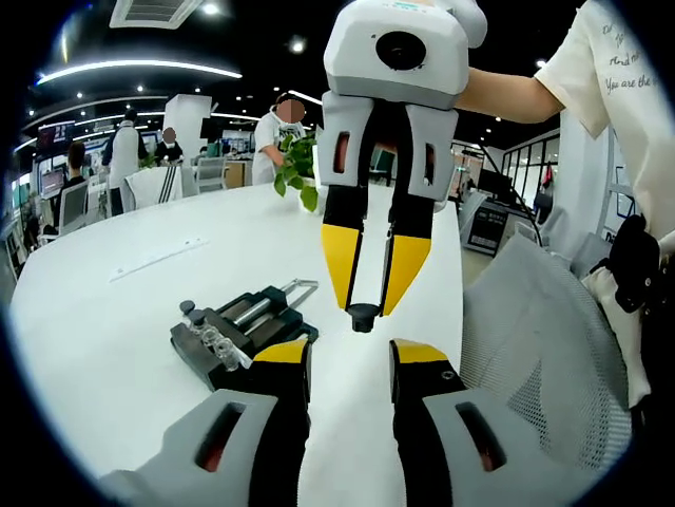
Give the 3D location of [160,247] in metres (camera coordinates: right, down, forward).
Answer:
(-0.461, 0.006, 0.419)

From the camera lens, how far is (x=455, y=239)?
0.750m

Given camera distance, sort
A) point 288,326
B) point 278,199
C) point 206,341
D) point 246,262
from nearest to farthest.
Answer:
point 206,341 → point 288,326 → point 246,262 → point 278,199

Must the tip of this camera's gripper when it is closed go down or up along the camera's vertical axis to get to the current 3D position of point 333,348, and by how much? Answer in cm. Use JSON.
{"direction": "down", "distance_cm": 7.0}

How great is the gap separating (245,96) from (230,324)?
5923mm

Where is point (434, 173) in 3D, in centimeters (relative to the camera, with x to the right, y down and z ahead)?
(5.0, -4.0, 11.4)

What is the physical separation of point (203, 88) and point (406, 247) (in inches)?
223.54

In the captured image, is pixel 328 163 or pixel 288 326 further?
pixel 288 326

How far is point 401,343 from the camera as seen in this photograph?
9.7cm

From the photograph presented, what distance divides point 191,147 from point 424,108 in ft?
17.207

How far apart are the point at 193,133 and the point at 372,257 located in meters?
5.142

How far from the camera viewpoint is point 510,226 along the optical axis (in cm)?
233.1

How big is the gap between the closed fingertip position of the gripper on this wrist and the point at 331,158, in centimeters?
10.8

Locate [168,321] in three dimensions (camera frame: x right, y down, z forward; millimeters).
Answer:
(-254, 110, 233)

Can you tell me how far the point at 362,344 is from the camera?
26.8 cm

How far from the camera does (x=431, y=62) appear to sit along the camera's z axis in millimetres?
76

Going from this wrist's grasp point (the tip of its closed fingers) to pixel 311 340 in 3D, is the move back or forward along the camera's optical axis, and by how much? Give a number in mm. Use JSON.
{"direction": "forward", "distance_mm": 145}

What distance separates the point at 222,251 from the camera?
0.456 meters

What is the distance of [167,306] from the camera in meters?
0.258

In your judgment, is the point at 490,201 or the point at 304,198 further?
the point at 490,201

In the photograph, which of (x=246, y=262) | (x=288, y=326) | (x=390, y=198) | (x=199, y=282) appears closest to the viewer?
(x=288, y=326)

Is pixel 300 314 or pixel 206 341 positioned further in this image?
pixel 300 314

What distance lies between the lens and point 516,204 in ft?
7.941

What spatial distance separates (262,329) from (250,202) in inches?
31.26

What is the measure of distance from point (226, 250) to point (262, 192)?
0.729 meters

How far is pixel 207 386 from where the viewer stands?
168mm

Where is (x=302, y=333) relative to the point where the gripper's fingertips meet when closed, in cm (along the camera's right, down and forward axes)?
(-5.9, 5.6, 15.7)
